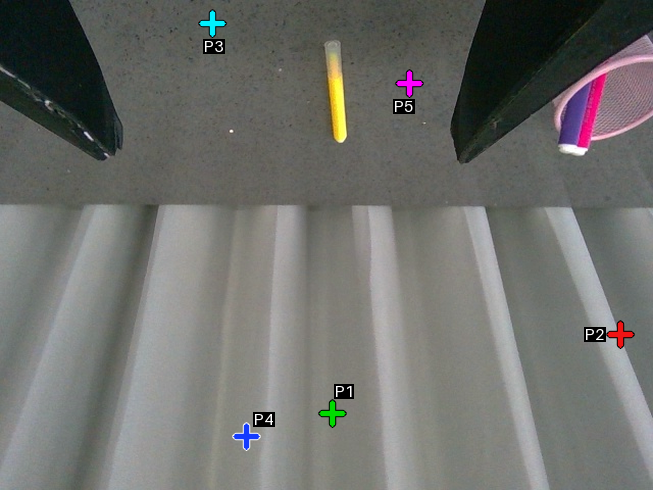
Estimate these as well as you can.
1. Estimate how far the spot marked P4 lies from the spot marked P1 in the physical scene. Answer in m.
0.111 m
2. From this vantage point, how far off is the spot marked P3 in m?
0.380 m
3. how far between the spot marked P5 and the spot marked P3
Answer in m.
0.209 m
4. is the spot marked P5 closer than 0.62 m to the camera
yep
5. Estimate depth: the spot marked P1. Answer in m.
0.525 m
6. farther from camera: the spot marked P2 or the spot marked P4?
the spot marked P2
